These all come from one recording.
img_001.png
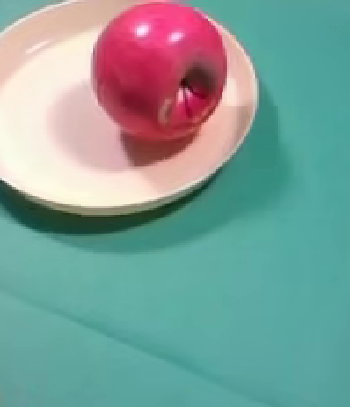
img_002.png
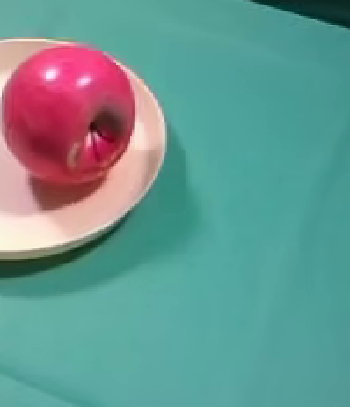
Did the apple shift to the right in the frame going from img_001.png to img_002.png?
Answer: no
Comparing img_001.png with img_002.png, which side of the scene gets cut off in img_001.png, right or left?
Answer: right
